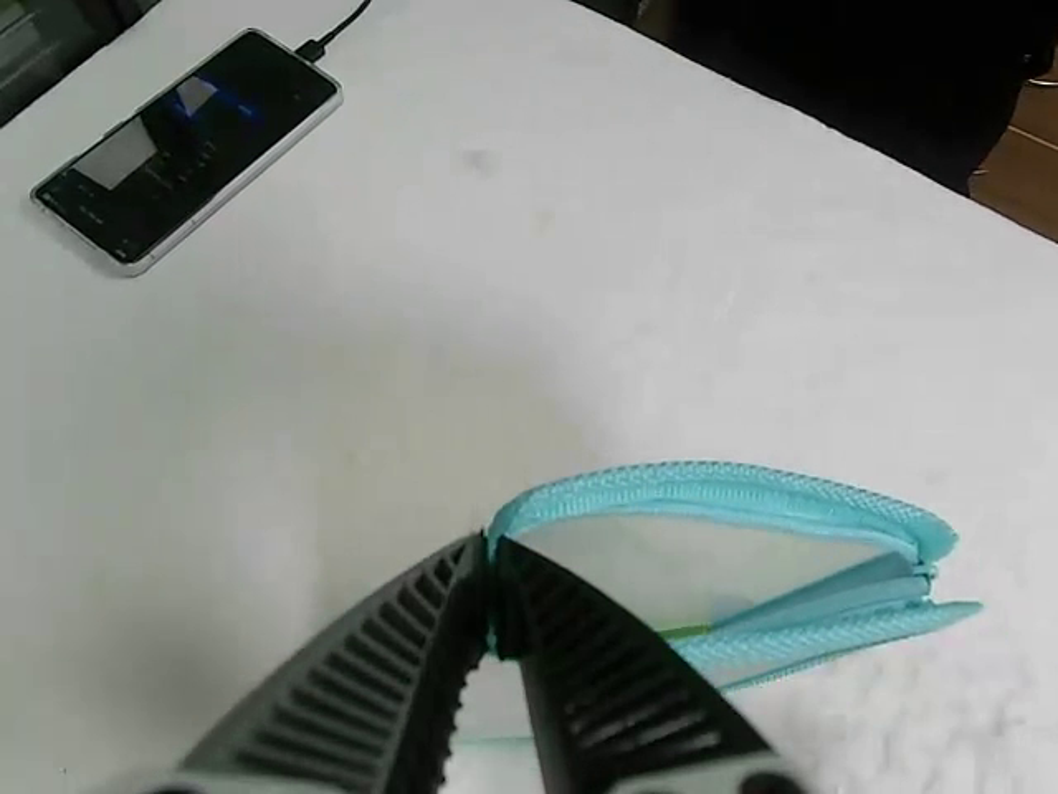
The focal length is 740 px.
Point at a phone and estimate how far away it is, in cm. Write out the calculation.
Pixel: (182, 139)
Edges: (80, 236), (304, 56)
Size in pixels = sqrt((304 - 80)**2 + (236 - 56)**2) = 287 px
Actual size ~ 15.3 cm
Distance from the camera = focal length * actual size / size in pixels = 740 * 15.3 / 287 = 39.4 cm
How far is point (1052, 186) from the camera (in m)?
0.979
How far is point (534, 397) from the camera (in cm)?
35.8
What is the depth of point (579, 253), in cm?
38.4
